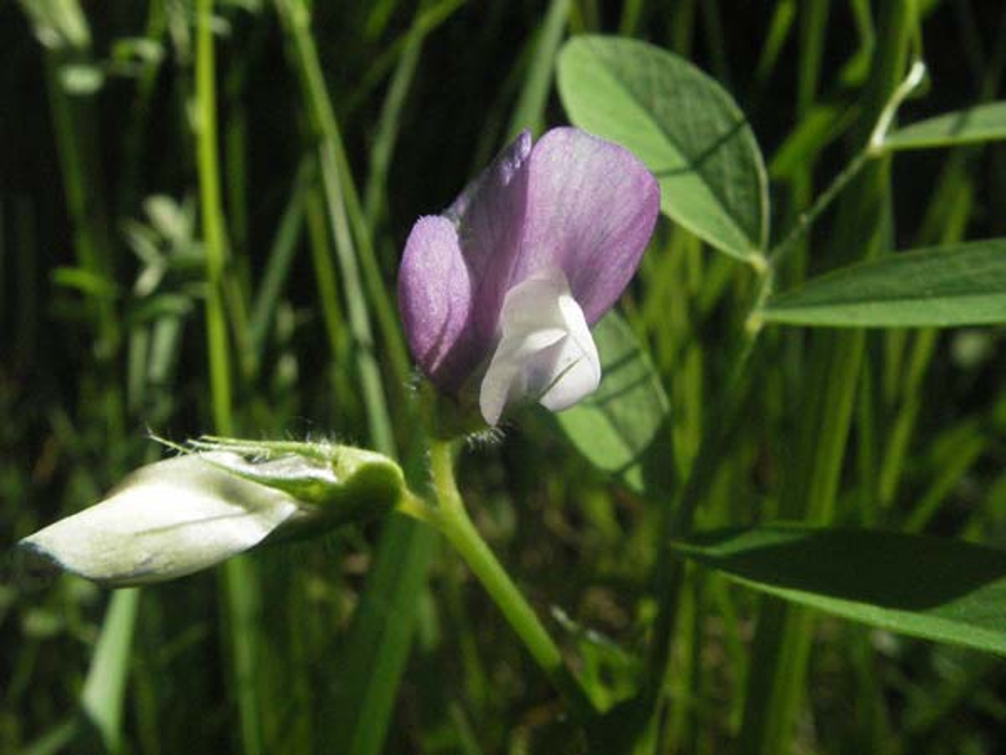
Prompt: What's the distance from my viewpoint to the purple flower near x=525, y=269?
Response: 0.102 m

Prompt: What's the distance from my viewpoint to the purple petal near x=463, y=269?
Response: 0.101 m

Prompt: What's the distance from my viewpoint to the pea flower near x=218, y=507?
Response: 0.100 m

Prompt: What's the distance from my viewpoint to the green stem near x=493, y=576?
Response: 0.108 m

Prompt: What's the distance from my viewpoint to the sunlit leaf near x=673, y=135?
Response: 0.131 m

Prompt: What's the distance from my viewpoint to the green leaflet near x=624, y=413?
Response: 0.128 m

